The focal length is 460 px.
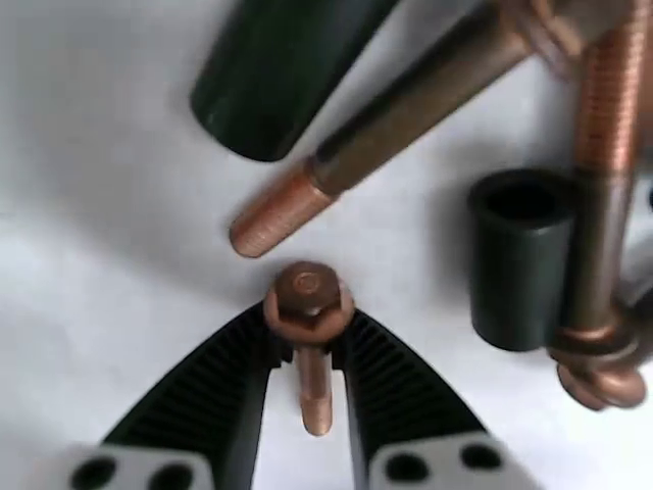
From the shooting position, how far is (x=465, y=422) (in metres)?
0.088

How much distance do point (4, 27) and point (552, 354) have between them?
0.479 ft

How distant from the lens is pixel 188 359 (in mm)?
105

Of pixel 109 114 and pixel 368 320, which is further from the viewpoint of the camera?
pixel 368 320

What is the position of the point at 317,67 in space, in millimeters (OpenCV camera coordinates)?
(-2, -33, 87)

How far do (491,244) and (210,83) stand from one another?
0.069m

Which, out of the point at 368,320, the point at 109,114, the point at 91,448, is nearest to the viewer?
the point at 91,448

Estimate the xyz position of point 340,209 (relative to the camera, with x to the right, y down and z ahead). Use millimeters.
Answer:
(3, -9, 115)

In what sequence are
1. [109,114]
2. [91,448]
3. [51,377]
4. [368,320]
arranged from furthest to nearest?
[51,377] > [368,320] > [109,114] > [91,448]

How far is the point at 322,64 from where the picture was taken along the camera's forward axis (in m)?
0.086

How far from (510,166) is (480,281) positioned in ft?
0.092

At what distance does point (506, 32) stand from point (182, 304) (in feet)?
0.358

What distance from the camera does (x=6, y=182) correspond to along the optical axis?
0.113m

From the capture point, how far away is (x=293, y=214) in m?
0.110

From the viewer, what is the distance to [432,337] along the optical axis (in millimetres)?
143

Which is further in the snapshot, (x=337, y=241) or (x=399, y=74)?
(x=337, y=241)

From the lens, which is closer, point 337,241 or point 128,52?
point 128,52

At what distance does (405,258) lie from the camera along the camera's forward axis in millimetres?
123

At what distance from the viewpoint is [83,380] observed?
0.171m

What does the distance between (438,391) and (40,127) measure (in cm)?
10.4

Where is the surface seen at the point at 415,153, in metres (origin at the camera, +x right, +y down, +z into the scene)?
(0.020, -0.020, 0.103)

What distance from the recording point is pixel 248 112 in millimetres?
93

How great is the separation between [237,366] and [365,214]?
4.7 centimetres
